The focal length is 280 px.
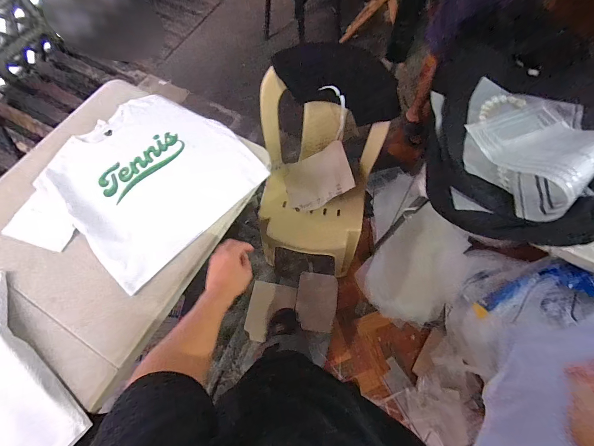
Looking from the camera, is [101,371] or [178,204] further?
[178,204]

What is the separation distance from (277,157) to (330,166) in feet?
0.711

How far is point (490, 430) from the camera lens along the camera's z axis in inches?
29.42

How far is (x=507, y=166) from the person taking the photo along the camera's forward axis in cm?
69.4

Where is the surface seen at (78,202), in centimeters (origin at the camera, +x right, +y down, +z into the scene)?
(-55.8, -5.1, 71.0)

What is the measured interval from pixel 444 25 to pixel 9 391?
6.326 feet

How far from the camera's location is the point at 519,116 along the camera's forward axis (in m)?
0.785

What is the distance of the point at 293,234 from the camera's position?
1.071 meters

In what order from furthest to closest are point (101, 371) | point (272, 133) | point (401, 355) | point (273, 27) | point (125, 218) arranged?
point (273, 27) > point (401, 355) > point (272, 133) > point (125, 218) > point (101, 371)

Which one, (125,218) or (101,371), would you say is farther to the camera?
(125,218)

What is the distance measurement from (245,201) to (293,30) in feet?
5.974

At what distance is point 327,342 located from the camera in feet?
4.270

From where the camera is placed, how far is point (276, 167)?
1.145 m

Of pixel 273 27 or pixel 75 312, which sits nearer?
pixel 75 312

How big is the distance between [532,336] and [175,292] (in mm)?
979

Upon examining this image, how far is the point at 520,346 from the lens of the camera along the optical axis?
2.661 ft

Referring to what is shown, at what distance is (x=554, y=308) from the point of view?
769mm

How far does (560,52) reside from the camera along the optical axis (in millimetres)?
736

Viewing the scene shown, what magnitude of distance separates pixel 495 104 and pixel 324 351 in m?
1.141

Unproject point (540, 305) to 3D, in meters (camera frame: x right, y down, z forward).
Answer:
(0.693, 0.235, 0.793)

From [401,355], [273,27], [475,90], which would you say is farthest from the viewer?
[273,27]

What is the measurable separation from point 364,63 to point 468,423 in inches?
56.86

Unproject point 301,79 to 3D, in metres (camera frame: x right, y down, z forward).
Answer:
(0.017, -0.482, 0.935)
